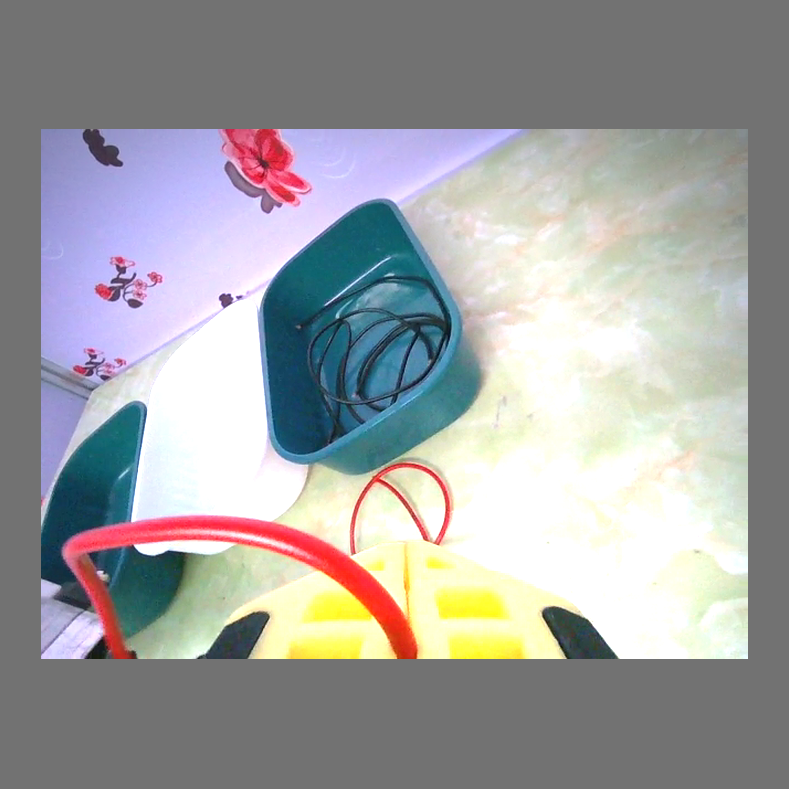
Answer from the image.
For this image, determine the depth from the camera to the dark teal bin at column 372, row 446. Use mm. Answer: 290 mm or so.
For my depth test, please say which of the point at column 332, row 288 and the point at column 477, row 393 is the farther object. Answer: The point at column 332, row 288 is the farther one.
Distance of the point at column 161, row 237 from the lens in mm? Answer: It's about 569 mm away.
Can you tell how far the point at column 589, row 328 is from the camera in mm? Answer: 290 mm.
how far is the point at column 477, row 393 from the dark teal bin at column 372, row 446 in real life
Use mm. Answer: I'd say 87 mm.
